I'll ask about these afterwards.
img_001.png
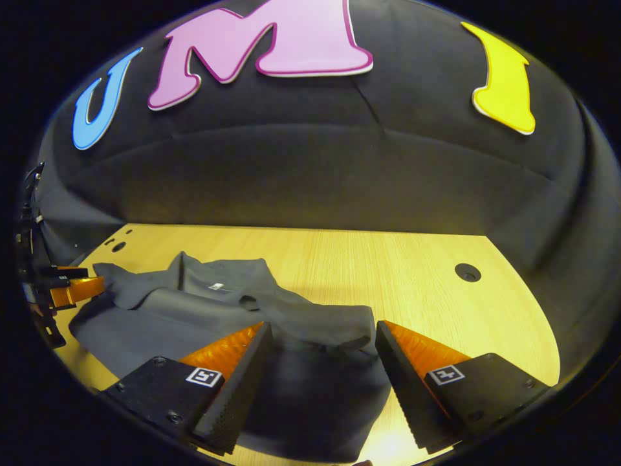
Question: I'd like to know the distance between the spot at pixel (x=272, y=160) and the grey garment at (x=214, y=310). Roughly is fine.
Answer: roughly 261mm

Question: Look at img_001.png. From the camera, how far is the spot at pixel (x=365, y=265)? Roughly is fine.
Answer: roughly 332mm

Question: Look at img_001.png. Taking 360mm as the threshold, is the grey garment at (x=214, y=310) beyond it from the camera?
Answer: no

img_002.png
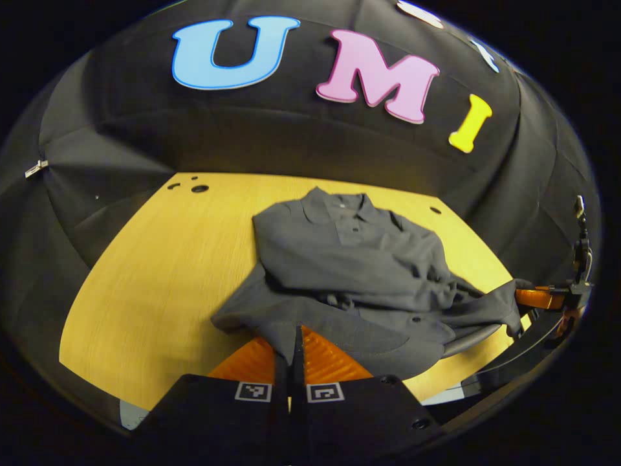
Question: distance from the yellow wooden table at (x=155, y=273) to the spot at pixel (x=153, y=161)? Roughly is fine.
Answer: roughly 525mm

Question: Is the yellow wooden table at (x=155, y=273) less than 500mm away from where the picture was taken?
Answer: yes

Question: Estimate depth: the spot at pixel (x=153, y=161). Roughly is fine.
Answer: roughly 524mm

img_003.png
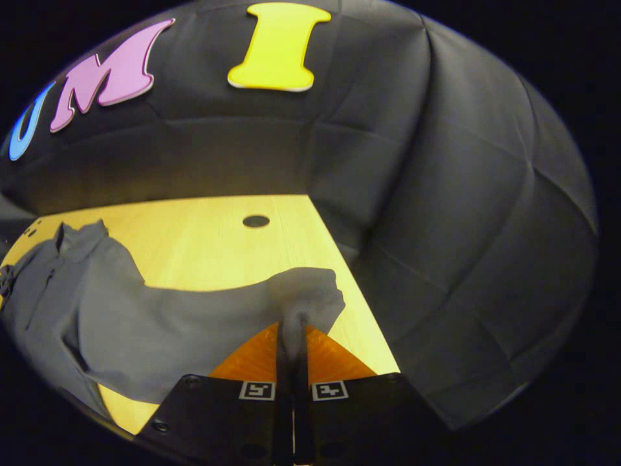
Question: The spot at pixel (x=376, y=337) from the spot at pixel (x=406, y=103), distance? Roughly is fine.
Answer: roughly 501mm

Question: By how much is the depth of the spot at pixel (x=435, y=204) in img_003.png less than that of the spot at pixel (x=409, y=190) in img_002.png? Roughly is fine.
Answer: 364mm

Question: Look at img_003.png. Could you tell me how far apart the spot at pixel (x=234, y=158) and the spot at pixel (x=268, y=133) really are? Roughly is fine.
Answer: roughly 98mm

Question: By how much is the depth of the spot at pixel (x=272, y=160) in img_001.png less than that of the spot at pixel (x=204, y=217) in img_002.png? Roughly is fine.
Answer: 125mm

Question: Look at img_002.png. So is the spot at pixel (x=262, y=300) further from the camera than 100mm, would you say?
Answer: yes

